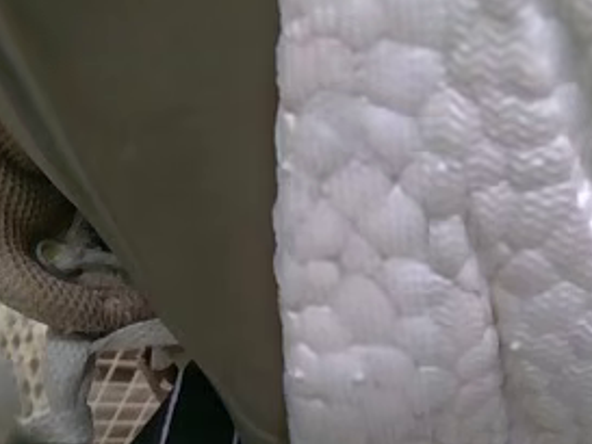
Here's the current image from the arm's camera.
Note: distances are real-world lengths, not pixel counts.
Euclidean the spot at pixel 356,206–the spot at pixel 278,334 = 1cm
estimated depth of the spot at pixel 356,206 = 6cm
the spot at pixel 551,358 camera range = 6cm
